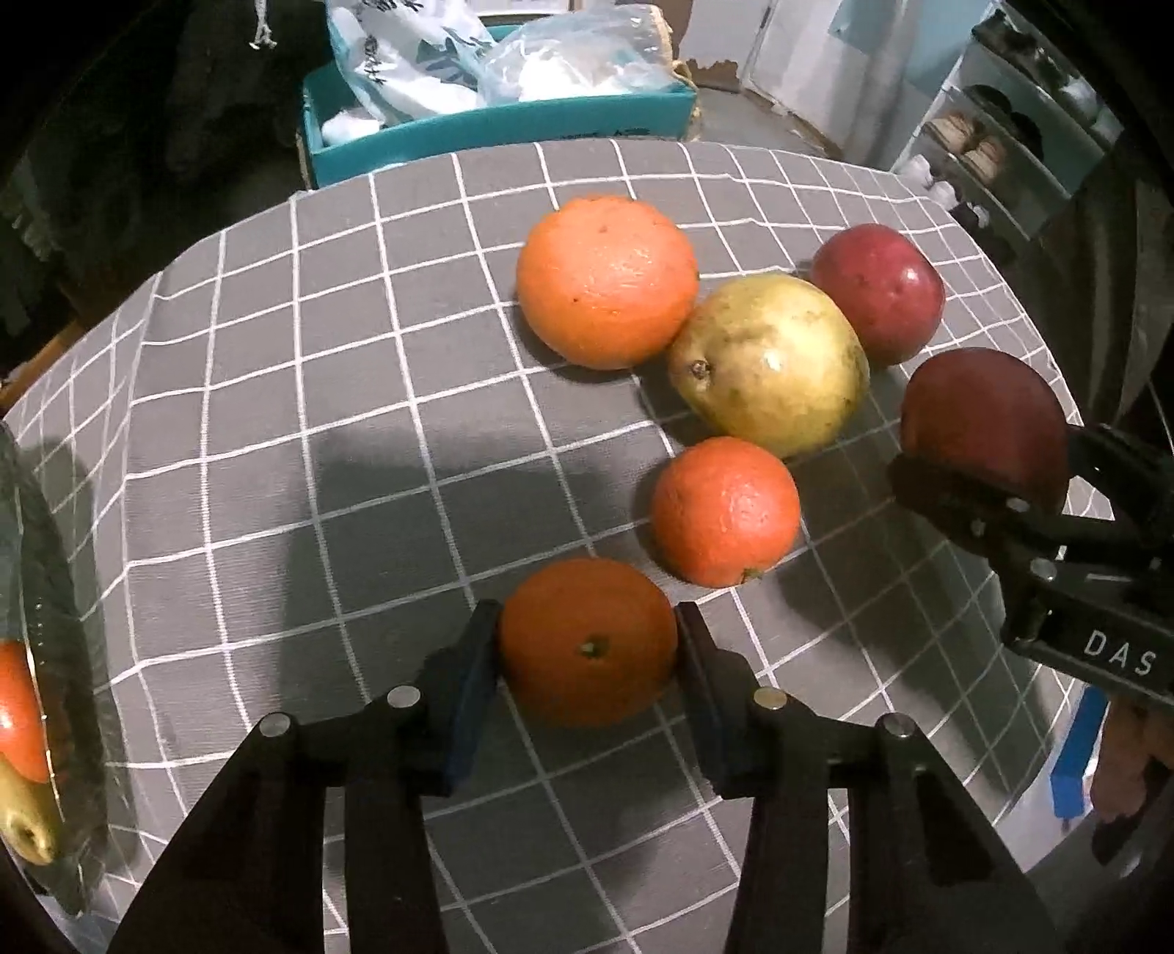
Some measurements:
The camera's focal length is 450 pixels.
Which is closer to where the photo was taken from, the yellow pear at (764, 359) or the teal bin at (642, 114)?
yellow pear
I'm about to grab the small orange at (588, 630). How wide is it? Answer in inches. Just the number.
1.6
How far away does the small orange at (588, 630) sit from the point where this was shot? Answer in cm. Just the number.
9.2
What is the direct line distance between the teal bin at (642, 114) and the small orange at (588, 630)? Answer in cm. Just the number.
43.1
